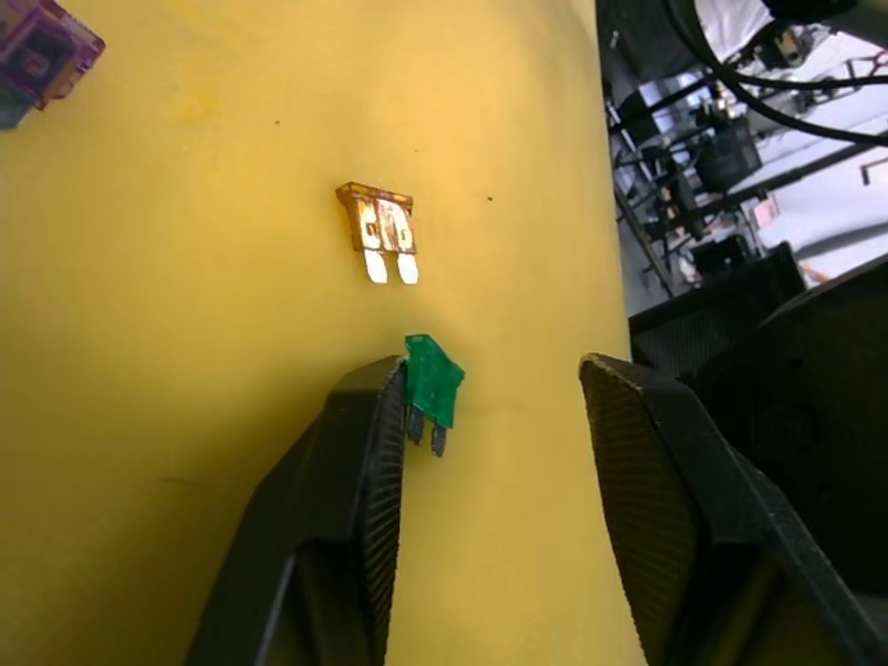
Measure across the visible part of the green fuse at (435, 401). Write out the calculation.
Real size ≈ 2.1 cm
Endpoints: (434, 341), (436, 454)
Size in pixels = √((436 - 434)² + (454 - 341)²) = 113 px
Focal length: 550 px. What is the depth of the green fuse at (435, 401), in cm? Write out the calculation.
Distance from the camera = focal length × real size / size in pixels = 550 × 2.1 / 113 = 10.2 cm
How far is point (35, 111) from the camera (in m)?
0.066
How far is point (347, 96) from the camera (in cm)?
11.5
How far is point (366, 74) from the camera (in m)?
0.123
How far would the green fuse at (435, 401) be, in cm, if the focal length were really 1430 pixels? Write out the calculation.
Distance from the camera = focal length × real size / size in pixels = 1430 × 2.1 / 113 = 26.6 cm
